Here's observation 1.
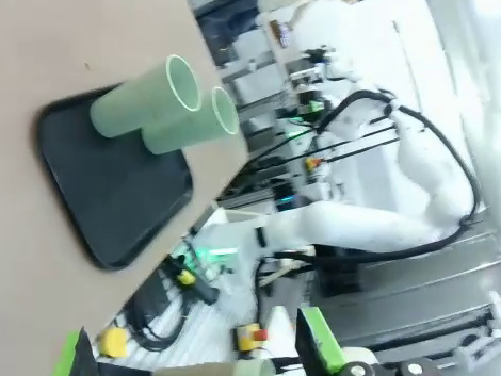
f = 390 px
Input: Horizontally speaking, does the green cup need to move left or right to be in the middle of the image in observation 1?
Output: right
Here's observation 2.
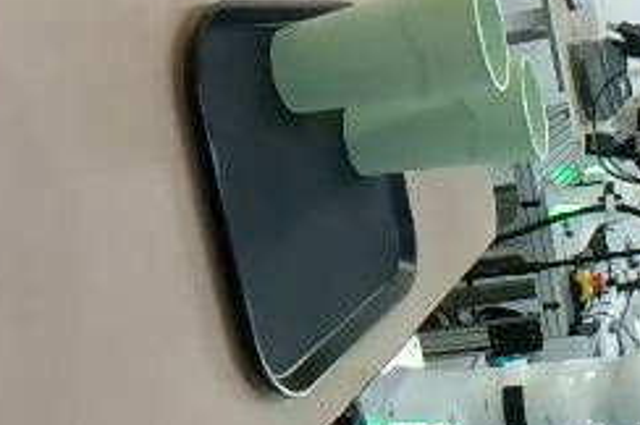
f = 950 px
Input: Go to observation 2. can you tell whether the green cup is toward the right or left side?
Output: right
